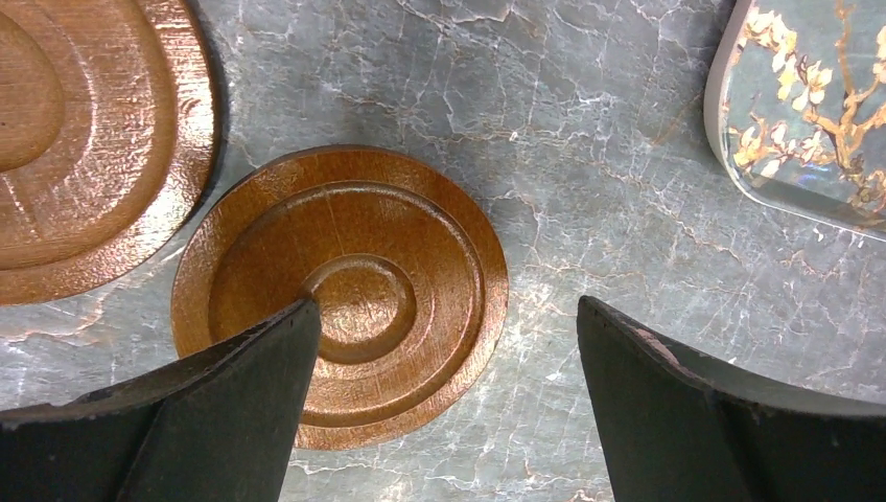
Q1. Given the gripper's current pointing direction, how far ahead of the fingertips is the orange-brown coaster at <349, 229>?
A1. Approx. 0.6 inches.

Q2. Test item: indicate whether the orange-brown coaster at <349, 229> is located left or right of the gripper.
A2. Left.

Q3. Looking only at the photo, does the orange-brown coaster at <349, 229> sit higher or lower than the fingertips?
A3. Higher.

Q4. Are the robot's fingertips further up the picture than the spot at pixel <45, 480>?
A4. Yes.

